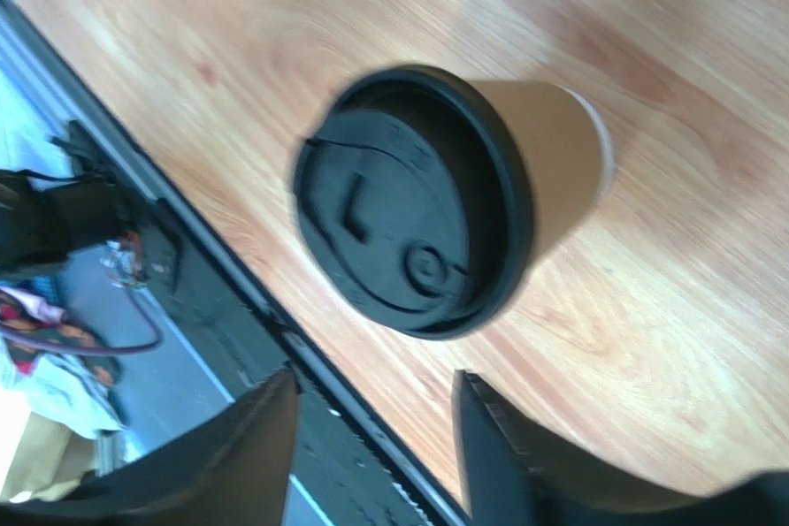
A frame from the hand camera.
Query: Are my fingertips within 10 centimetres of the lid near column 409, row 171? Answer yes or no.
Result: Yes.
